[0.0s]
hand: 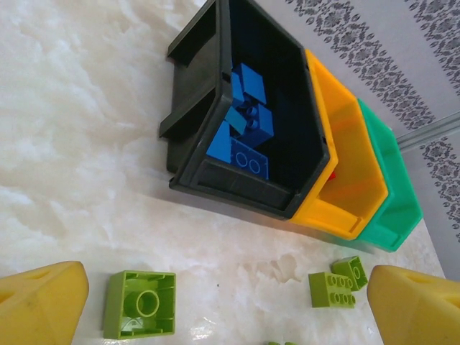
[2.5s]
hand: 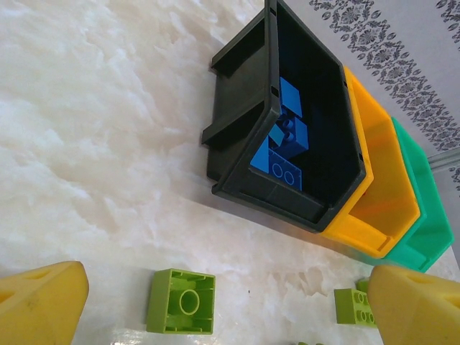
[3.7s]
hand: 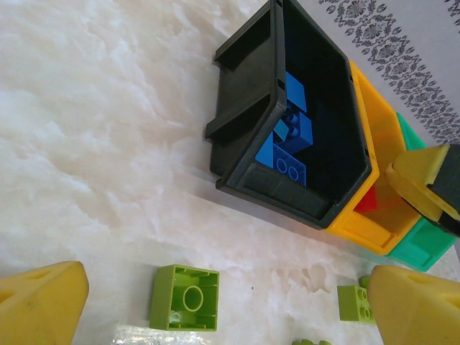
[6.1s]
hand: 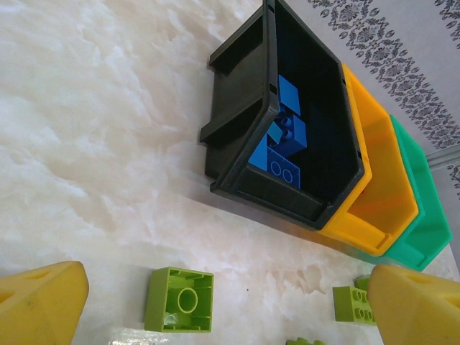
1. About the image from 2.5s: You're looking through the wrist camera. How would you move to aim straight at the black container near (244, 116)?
Roughly 12 mm right and 23 mm up.
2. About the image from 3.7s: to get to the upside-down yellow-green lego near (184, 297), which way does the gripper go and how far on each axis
Estimate: 23 mm left, 53 mm down and 37 mm forward.
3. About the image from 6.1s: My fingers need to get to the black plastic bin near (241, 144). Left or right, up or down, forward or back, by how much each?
I'd say 9 mm right, 9 mm up and 103 mm forward.
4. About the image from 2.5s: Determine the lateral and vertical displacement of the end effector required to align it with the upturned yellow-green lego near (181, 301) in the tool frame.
Approximately 27 mm left and 65 mm down.
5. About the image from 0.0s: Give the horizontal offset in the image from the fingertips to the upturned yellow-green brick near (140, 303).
48 mm left to line up with the upturned yellow-green brick near (140, 303).
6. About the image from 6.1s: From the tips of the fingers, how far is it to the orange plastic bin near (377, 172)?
The gap is 314 mm.
